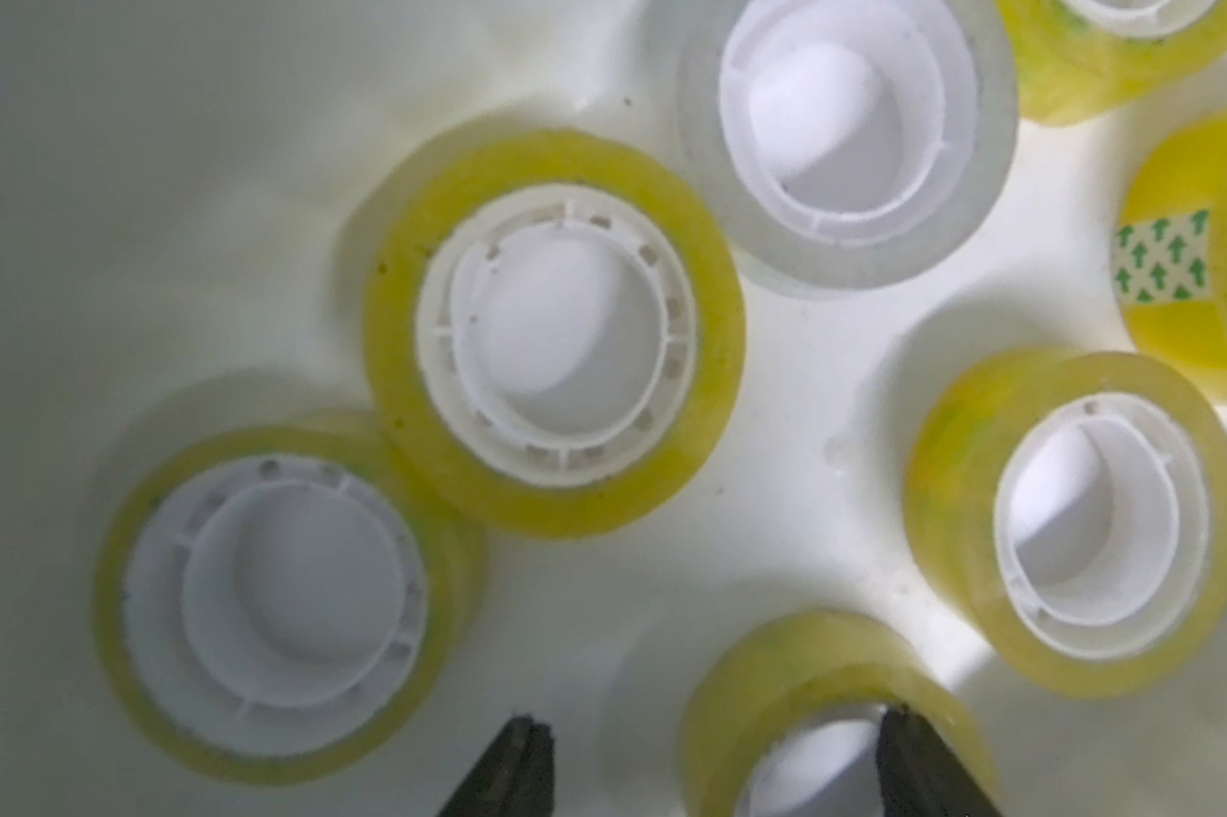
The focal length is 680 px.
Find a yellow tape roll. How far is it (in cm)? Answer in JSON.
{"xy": [1073, 491], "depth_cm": 11.6}
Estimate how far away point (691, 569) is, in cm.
10.7
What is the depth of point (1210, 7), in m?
0.096
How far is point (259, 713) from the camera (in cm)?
8.6
